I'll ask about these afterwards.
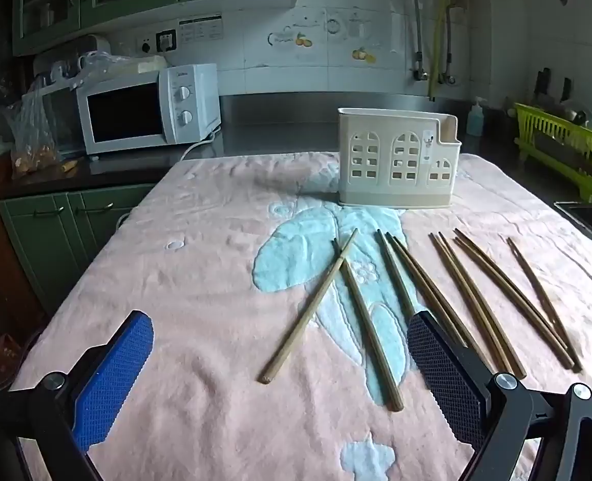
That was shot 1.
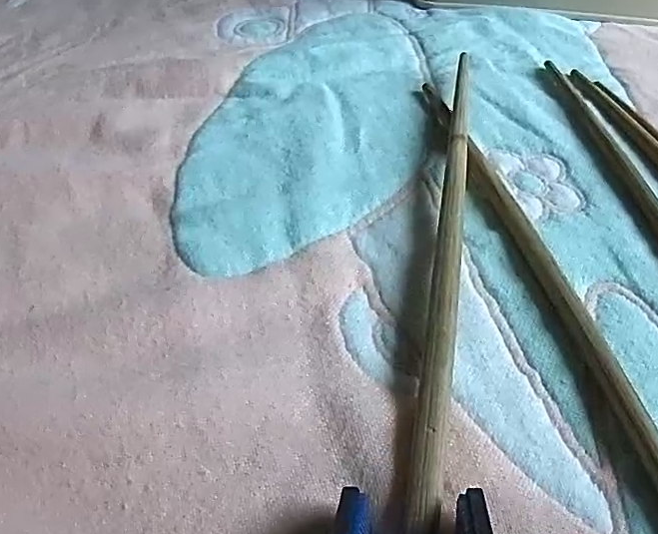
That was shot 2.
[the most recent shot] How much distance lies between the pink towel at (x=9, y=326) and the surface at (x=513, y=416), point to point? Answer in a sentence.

The distance separating the pink towel at (x=9, y=326) and the surface at (x=513, y=416) is roughly 14.5 centimetres.

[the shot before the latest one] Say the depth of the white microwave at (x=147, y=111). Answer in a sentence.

The camera is separated from the white microwave at (x=147, y=111) by 82.3 centimetres.

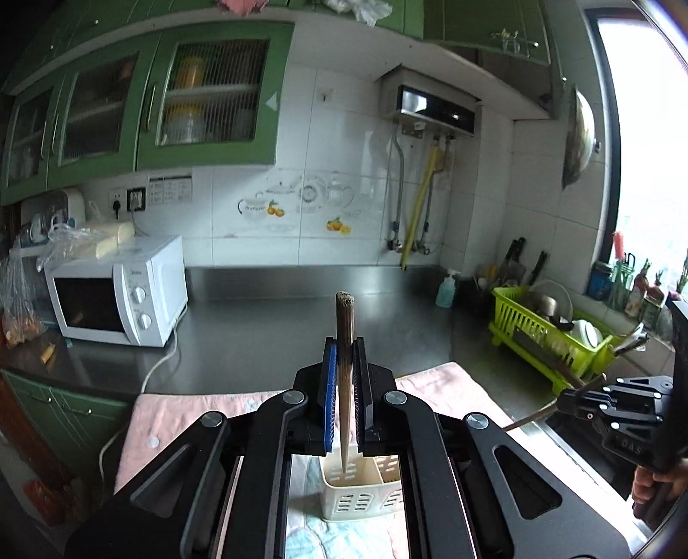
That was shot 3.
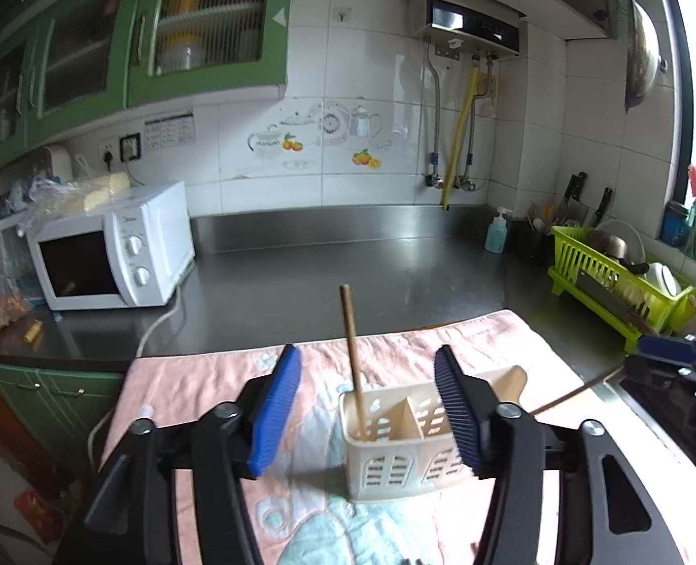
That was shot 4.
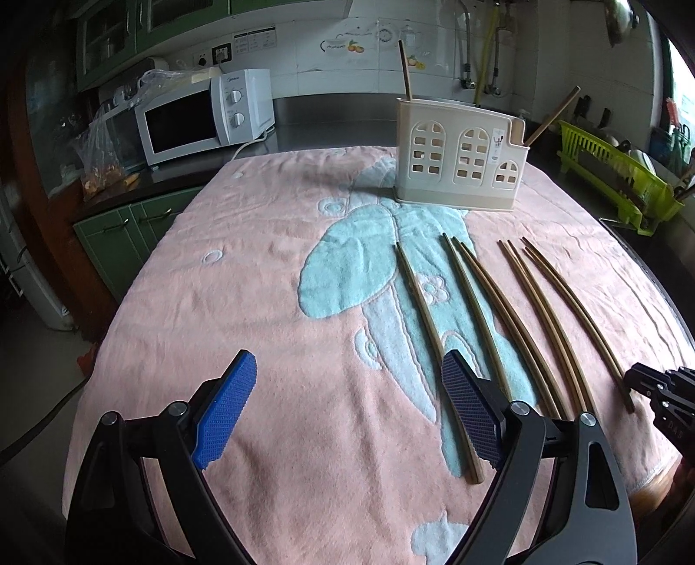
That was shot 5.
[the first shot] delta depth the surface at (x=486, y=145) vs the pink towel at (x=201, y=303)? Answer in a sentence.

Taking the pink towel at (x=201, y=303) as the reference, the surface at (x=486, y=145) is farther away by 65.0 centimetres.

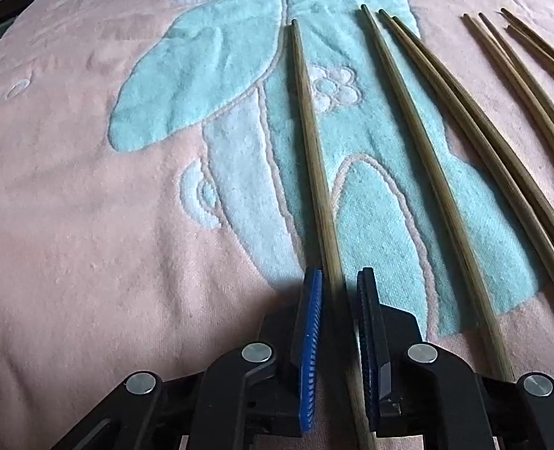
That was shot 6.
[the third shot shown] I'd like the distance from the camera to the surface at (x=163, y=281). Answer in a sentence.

The estimated depth of the surface at (x=163, y=281) from the camera is 60.1 centimetres.

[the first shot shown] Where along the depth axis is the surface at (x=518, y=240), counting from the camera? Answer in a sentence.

The surface at (x=518, y=240) appears at a camera distance of 38.1 centimetres.

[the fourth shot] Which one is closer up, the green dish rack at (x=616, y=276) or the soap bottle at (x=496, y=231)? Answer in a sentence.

Looking at the green dish rack at (x=616, y=276) and the soap bottle at (x=496, y=231), the camera sits closer to the green dish rack.

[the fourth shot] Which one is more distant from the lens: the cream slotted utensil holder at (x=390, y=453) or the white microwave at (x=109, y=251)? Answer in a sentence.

Comparing the cream slotted utensil holder at (x=390, y=453) with the white microwave at (x=109, y=251), the object at greater depth is the white microwave.

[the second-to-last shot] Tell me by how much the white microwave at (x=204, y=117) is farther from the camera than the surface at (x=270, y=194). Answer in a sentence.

The depth gap between the surface at (x=270, y=194) and the farther white microwave at (x=204, y=117) is 22.9 centimetres.

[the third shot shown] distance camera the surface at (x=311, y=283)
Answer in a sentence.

The photo places the surface at (x=311, y=283) at a depth of 102.6 centimetres.

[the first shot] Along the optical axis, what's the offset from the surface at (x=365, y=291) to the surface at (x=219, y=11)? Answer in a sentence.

Subtracting the depth of the surface at (x=365, y=291) from that of the surface at (x=219, y=11) gives 63.6 centimetres.

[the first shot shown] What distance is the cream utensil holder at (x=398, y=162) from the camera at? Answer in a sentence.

From where the picture was taken, the cream utensil holder at (x=398, y=162) is about 43.9 centimetres away.

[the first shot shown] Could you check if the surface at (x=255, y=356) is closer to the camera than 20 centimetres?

No

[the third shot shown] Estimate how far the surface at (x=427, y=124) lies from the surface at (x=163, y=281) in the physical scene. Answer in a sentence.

distance from the surface at (x=163, y=281) to the surface at (x=427, y=124) is roughly 99.4 centimetres

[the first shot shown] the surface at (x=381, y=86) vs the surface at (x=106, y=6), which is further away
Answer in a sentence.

Of the surface at (x=381, y=86) and the surface at (x=106, y=6), the more distant from the viewpoint is the surface at (x=381, y=86).

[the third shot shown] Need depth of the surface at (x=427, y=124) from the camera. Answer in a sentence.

The distance from the camera to the surface at (x=427, y=124) is 81.0 centimetres.

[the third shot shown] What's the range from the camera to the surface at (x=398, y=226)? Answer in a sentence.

The camera sees the surface at (x=398, y=226) at a depth of 106.0 centimetres.

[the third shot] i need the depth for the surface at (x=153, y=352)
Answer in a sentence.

As far as I can tell, the surface at (x=153, y=352) is 55.4 centimetres from the camera.

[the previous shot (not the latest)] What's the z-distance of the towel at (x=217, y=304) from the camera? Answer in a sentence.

The estimated depth of the towel at (x=217, y=304) from the camera is 22.6 centimetres.

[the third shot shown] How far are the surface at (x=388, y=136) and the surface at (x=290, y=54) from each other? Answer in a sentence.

The real-world distance between the surface at (x=388, y=136) and the surface at (x=290, y=54) is approximately 48.9 centimetres.

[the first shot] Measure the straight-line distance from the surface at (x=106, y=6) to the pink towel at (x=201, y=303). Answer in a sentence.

The distance separating the surface at (x=106, y=6) and the pink towel at (x=201, y=303) is roughly 100.8 centimetres.

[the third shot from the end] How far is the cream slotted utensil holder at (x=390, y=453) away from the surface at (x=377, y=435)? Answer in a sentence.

A string stretched from the cream slotted utensil holder at (x=390, y=453) to the surface at (x=377, y=435) would measure 6.6 centimetres.

